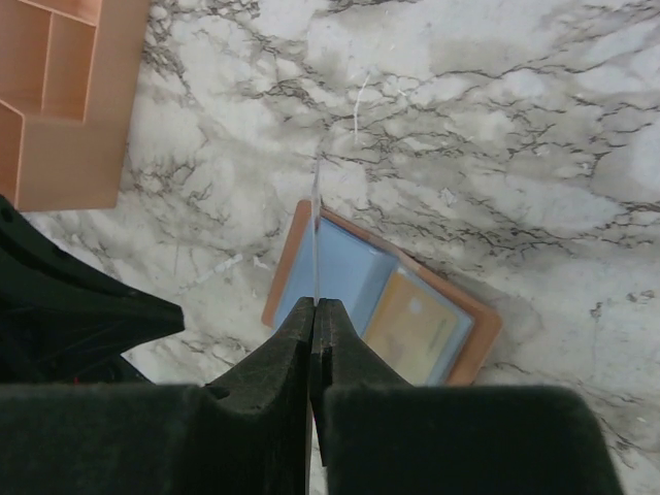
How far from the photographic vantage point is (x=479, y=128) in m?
0.25

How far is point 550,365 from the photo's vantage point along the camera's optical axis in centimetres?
24.0

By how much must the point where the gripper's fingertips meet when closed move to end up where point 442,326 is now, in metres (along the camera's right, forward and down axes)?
(0.066, 0.097, 0.024)

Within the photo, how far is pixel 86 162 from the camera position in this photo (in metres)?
0.41

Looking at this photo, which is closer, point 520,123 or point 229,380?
point 229,380

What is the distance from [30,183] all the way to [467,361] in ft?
1.21

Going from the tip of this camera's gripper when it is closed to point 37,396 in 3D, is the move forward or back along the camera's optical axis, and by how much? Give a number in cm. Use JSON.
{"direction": "back", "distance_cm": 11.5}

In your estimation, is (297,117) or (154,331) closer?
(154,331)

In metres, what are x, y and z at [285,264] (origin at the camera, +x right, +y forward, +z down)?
(-0.032, 0.328, 0.012)

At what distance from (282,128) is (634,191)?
221 millimetres

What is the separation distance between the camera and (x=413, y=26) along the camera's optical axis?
0.26m

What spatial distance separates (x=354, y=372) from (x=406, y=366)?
19.0cm

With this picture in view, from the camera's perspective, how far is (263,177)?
33.8 cm

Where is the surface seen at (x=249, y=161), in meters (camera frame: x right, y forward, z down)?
(-0.062, 0.344, -0.066)

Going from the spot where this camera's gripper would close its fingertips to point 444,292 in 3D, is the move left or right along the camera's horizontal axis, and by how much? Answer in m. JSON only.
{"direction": "right", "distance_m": 0.069}

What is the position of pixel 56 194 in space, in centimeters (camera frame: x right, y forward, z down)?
(-24.1, 39.7, -4.7)

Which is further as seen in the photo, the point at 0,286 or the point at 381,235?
the point at 381,235

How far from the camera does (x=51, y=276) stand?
23.3 cm

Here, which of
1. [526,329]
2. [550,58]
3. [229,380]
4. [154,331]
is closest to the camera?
[229,380]

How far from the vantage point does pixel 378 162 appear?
0.930ft

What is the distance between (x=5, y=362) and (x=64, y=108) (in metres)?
0.25

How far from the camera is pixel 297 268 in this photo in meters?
0.32

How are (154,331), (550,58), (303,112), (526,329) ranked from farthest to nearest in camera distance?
(303,112) > (154,331) > (526,329) > (550,58)

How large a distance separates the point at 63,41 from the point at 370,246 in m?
0.31

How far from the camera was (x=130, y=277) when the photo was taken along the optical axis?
44.8 cm

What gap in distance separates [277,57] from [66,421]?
322 millimetres

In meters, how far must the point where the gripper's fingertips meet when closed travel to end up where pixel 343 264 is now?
0.14
